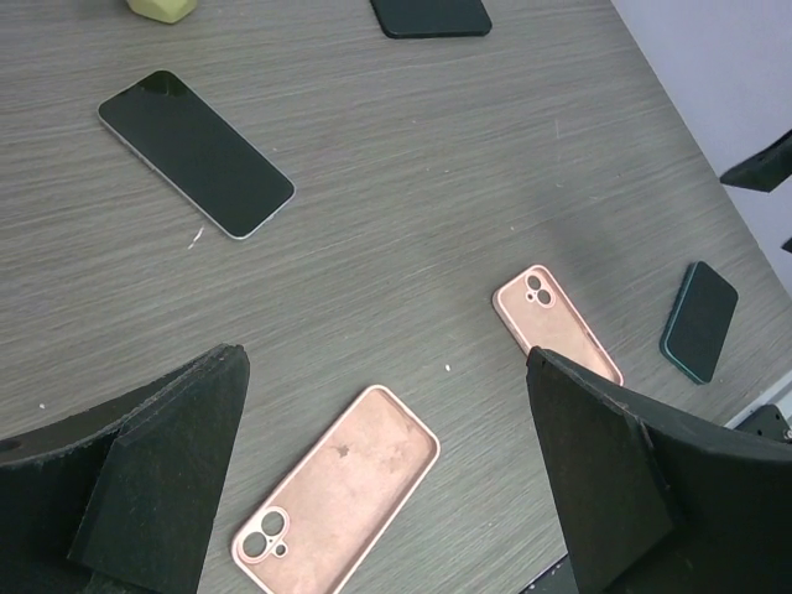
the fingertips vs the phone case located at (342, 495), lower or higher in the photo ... higher
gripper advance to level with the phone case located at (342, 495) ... 4.0 centimeters
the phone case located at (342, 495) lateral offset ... left 3.8 centimeters
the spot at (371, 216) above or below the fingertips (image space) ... above
